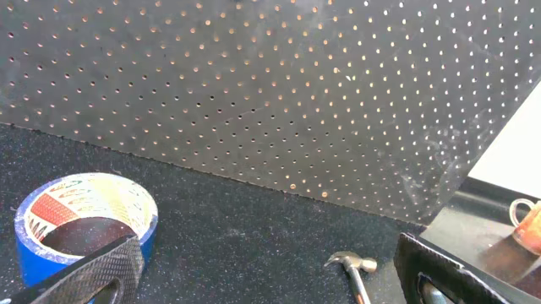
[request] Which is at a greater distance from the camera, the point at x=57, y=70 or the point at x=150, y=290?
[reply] The point at x=57, y=70 sits farther back.
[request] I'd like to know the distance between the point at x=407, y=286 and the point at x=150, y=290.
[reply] roughly 204 millimetres
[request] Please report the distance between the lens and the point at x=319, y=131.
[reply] 358 millimetres or so.
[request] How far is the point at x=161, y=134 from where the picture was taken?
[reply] It's roughly 339 millimetres from the lens.
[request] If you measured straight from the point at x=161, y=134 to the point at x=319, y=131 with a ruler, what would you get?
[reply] My estimate is 198 millimetres.
